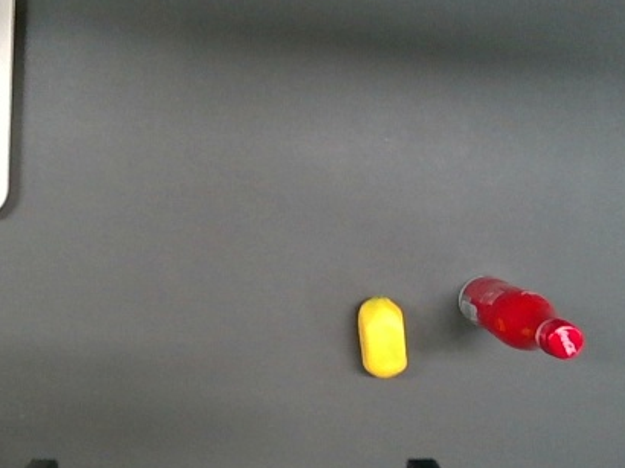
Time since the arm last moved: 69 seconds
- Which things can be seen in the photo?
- There is a red bottle, a rounded yellow object, and part of a pale object at the left edge.
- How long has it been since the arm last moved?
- The arm last moved 69 seconds ago.
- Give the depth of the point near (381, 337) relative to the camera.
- Approximately 22.4 in.
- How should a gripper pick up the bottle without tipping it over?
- Grip its body gently and lift slowly
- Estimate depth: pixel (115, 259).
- 23.4 in, roughly.
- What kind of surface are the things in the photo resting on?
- A plain dark grey surface
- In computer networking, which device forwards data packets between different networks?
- A router
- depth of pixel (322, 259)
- I'd estimate 23.9 in.
